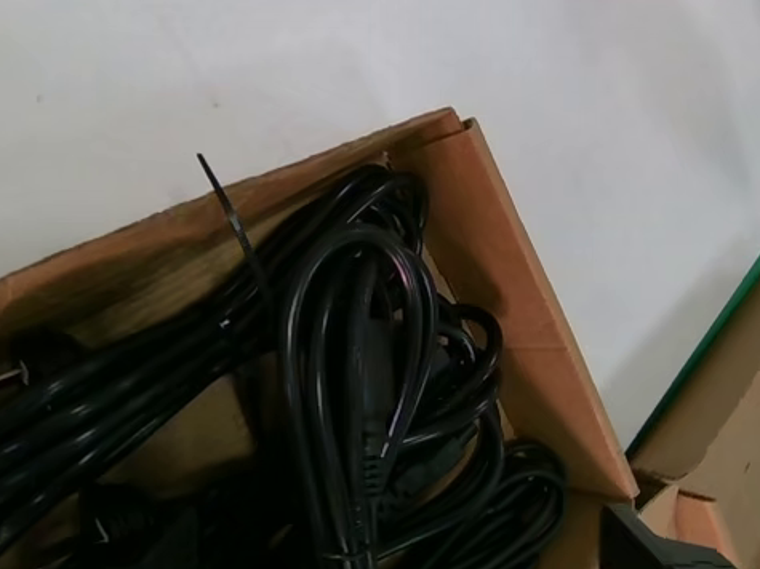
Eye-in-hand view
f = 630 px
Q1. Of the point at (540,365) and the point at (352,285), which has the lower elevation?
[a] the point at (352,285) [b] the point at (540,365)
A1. b

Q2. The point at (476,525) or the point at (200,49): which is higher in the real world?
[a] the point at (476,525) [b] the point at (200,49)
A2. a

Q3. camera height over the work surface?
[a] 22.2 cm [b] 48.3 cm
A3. a

